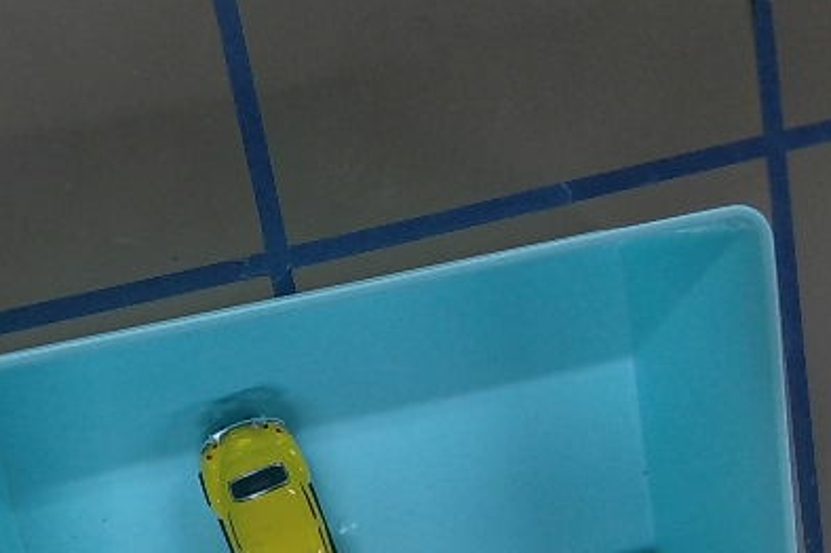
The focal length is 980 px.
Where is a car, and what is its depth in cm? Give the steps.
Location: (260, 497)
Edge pixels: (229, 551), (321, 513)
Apparent size = sqrt((321 - 229)^2 + (551 - 513)^2) = 100 px
True size ≈ 4.4 cm
Distance = focal length * true size / apparent size = 980 * 4.4 / 100 = 43.1 cm
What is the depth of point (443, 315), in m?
0.451
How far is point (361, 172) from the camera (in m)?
0.437
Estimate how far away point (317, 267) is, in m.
0.441
